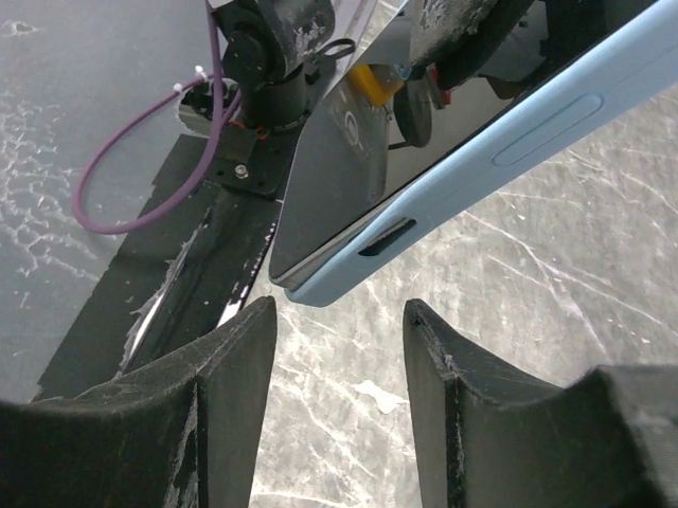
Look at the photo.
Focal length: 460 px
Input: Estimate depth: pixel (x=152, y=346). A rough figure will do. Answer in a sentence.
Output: The distance from the camera to pixel (x=152, y=346) is 36 centimetres.
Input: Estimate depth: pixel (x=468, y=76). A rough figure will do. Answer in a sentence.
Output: The distance from the camera to pixel (x=468, y=76) is 9 centimetres.
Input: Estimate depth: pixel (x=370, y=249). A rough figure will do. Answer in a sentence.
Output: The distance from the camera to pixel (x=370, y=249) is 10 centimetres.
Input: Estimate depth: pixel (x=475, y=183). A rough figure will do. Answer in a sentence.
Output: The distance from the camera to pixel (x=475, y=183) is 8 centimetres.
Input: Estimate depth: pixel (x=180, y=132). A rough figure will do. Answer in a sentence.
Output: The distance from the camera to pixel (x=180, y=132) is 46 centimetres.
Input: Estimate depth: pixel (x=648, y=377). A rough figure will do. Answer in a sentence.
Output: The distance from the camera to pixel (x=648, y=377) is 3 centimetres.
